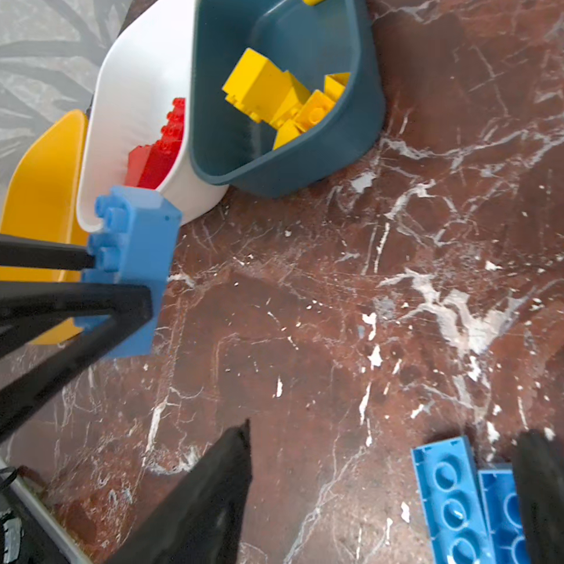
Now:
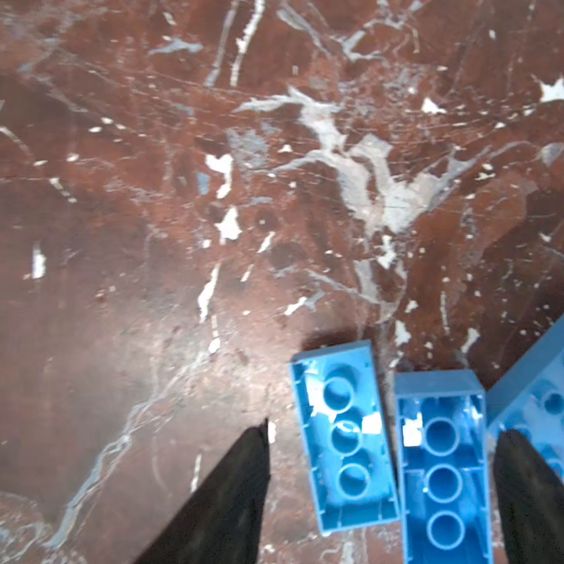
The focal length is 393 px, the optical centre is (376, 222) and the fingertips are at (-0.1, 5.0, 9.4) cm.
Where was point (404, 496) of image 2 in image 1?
[495, 563]
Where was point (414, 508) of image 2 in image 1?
out of view
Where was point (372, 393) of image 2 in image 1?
[471, 479]
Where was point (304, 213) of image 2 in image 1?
[419, 345]
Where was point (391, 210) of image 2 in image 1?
[474, 338]
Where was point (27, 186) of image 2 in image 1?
[277, 342]
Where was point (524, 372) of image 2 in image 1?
out of view
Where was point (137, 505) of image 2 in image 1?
out of view
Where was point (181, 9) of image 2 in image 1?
[349, 237]
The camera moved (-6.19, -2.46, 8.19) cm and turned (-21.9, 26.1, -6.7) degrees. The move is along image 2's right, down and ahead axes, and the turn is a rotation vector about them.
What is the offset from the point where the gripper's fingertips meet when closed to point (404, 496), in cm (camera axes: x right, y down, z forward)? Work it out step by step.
Same point in image 1: (495, 563)
Lens distortion: small
Corrected for the turn = (495, 563) rotated by (21.9, -26.1, 6.7) degrees = (280, 355)
Parallax in y = 355 - 496 = -141 px
Pixels from centre = 355 - 222 = 133 px
Depth = (focal length · move down - pixels from centre · move ahead) / parallax = (393 · (-2.46) - 133 · 8.19) / (-141) = (-966.78 - 1089.27) / (-141) = -2056.05 / (-141) = 14.6 cm
Right of the camera ≈ 1.1 cm
Down from the camera ≈ 9.6 cm
Offset = (right, down, depth) - fingertips = (1.1, 9.6, 14.6) - (-0.1, 5.0, 9.4) = (1.2, 4.6, 5.2) cm
Would the fingertips close on that exact spot? no
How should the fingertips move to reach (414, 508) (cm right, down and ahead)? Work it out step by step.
Same point in image 1: out of view, so can't triangulate
Depth ≈ 14.5 cm
Right of the camera ≈ 1.4 cm
Down from the camera ≈ 9.9 cm
Offset = (right, down, depth) - fingertips = (1.4, 9.9, 14.5) - (-0.1, 5.0, 9.4) = (1.5, 4.9, 5.1) cm
Would the fingertips close on that exact spot? no
